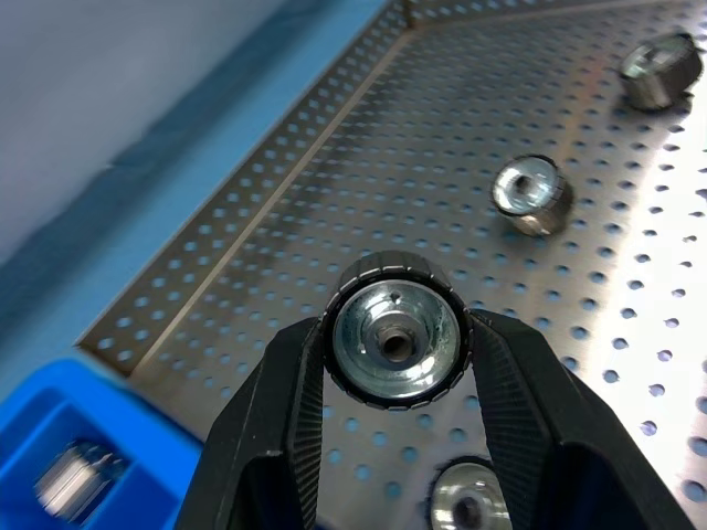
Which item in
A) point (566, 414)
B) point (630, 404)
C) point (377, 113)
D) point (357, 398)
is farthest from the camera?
point (377, 113)

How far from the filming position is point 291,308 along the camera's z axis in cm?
29.4

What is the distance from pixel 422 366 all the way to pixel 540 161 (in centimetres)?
19.1

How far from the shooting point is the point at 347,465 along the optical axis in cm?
20.9

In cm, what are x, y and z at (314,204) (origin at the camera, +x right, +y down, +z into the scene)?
(-3.2, -5.1, 35.2)

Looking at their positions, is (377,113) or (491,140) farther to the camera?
(377,113)

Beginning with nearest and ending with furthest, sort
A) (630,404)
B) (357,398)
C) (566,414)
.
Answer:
(566,414), (357,398), (630,404)

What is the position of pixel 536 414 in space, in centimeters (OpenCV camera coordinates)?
(2.8, 2.3, 6.7)

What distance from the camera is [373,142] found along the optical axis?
0.375 metres

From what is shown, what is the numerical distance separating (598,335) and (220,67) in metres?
0.487

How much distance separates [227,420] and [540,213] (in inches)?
8.55

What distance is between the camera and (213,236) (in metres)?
0.342

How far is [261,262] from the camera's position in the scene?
0.331 metres

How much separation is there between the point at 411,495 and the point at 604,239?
0.169 m

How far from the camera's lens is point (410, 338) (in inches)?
4.08

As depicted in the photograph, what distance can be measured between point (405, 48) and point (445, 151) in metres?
0.183

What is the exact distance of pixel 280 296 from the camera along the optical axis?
0.998ft

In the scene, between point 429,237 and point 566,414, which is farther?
point 429,237

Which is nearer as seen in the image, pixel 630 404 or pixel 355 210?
pixel 630 404

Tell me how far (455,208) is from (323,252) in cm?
9.8

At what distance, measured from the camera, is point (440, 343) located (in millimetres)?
104

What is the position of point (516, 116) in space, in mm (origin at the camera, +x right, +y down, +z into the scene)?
(124, -116, 332)

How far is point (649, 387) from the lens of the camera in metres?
0.188
